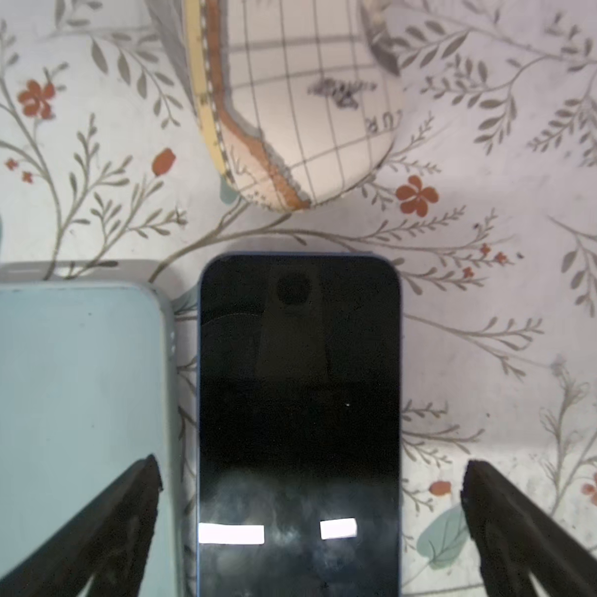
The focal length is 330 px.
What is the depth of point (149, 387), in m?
0.12
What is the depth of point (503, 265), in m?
0.13
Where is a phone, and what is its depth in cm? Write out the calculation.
Pixel: (298, 320)
Endpoints: (198, 425), (399, 426)
Size in pixels = sqrt((399 - 198)^2 + (426 - 425)^2) = 201 px
Real size: about 7.4 cm
Depth = focal length * real size / size in pixels = 330 * 7.4 / 201 = 12.1 cm
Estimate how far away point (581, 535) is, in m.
0.13
